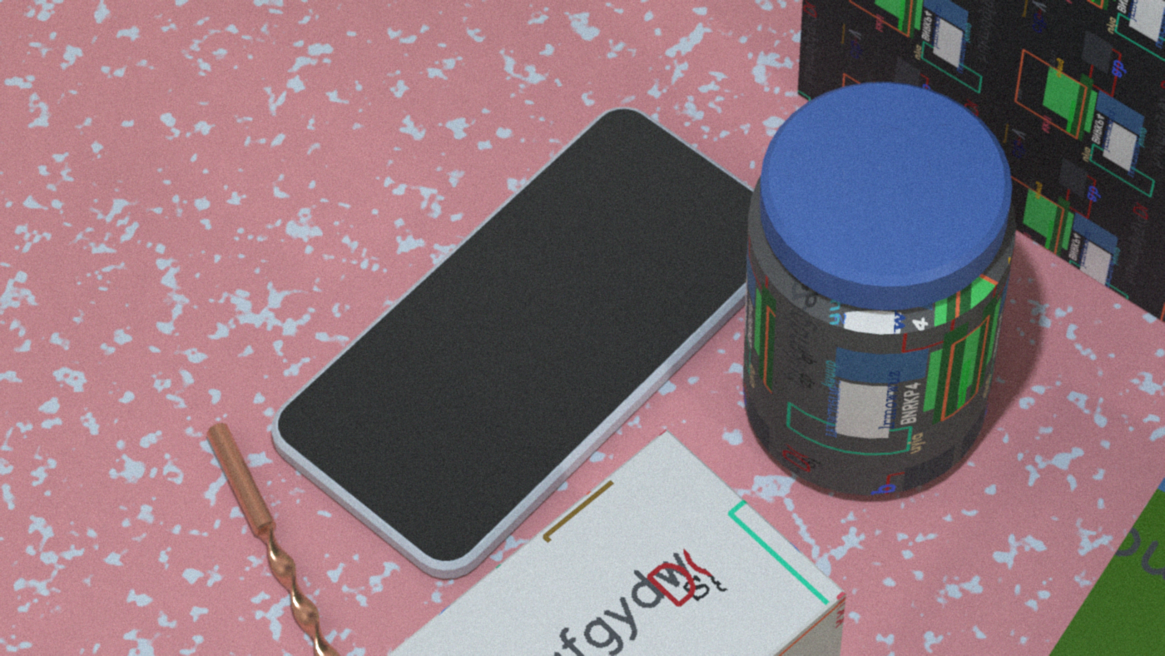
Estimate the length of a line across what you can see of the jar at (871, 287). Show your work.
Physical span ≈ 6.8 cm
Opposite edges: (746, 273), (1004, 303)
Span in pixels = √((1004 - 746)² + (303 - 273)²) = 260 px
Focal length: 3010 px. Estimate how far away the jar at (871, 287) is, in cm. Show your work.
Depth = focal length × physical span / span in pixels = 3010 × 6.8 / 260 = 78.7 cm
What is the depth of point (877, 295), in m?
0.765
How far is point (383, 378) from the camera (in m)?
0.868
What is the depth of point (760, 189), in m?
0.784
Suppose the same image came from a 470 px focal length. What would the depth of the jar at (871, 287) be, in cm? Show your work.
Depth = focal length × physical span / span in pixels = 470 × 6.8 / 260 = 12.3 cm
